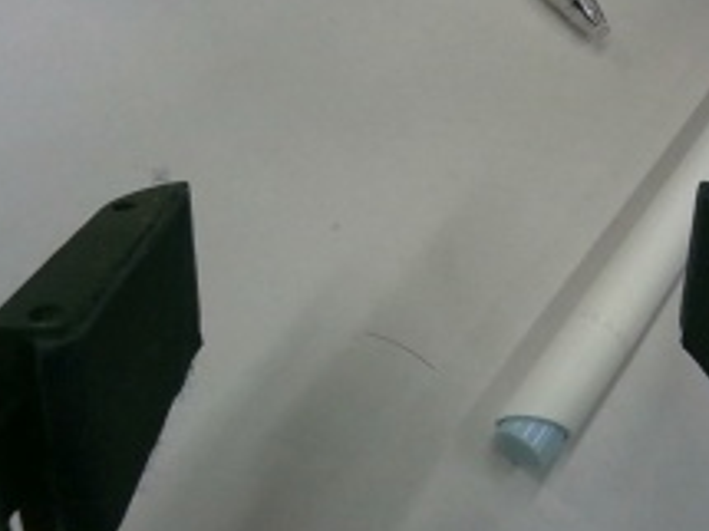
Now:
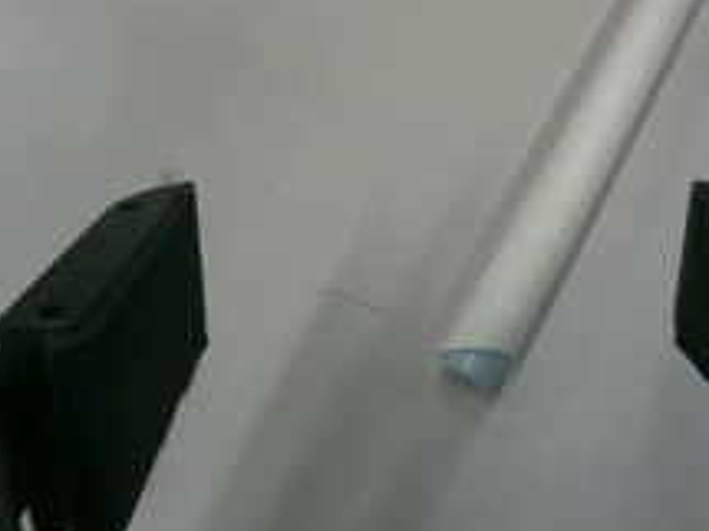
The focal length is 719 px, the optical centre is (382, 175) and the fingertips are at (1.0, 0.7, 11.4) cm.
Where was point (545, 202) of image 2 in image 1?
[615, 287]
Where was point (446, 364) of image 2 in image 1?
[501, 431]
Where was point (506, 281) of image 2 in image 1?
[573, 356]
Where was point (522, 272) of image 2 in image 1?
[591, 349]
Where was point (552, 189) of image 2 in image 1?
[622, 276]
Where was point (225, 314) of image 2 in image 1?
[267, 338]
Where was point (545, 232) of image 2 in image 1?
[615, 314]
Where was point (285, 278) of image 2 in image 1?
[341, 316]
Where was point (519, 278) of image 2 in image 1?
[587, 355]
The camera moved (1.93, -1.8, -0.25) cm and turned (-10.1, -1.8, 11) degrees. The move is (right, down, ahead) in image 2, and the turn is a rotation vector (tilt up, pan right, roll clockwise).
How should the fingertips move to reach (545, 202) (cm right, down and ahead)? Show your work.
Same point in image 1: (615, 287)
Lens distortion: small
With the camera's turn undone = (615, 287) rotated by (10.1, 1.8, -11) degrees = (644, 112)
Shift in x = 644 - 545 = 99 px
Pixels from centre = 644 - 382 = 262 px
Depth = (focal length * move right - pixels from centre * move ahead) / shift = (719 * 1.93 - 262 * (-0.25)) / 99 = (1387.67 - (-65.5)) / 99 = 1453.17 / 99 = 14.7 cm
Right of the camera = (x - centre x) * depth / focal length = (545 - 382) * 14.7 / 719 = 3.3 cm
Down from the camera = (y - centre y) * depth / focal length = (202 - 175) * 14.7 / 719 = 0.6 cm
From the fingertips = (right, down, depth) - fingertips = (3.3, 0.6, 14.7) - (1.0, 0.7, 11.4) = (2.3, -0.1, 3.3) cm
Would the fingertips close on that exact spot? no
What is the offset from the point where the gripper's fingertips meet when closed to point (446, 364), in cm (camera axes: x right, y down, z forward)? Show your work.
Same point in image 1: (501, 431)
Lens distortion: small
With the camera's turn undone = (501, 431) rotated by (10.1, 1.8, -11) degrees = (552, 269)
Shift in x = 552 - 446 = 106 px
Pixels from centre = 552 - 382 = 170 px
Depth = (focal length * move right - pixels from centre * move ahead) / shift = (719 * 1.93 - 170 * (-0.25)) / 106 = (1387.67 - (-42.5)) / 106 = 1430.17 / 106 = 13.5 cm
Right of the camera = (x - centre x) * depth / focal length = (446 - 382) * 13.5 / 719 = 1.2 cm
Down from the camera = (y - centre y) * depth / focal length = (364 - 175) * 13.5 / 719 = 3.5 cm
From the fingertips = (right, down, depth) - fingertips = (1.2, 3.5, 13.5) - (1.0, 0.7, 11.4) = (0.2, 2.8, 2.1) cm
Would the fingertips close on that exact spot? no
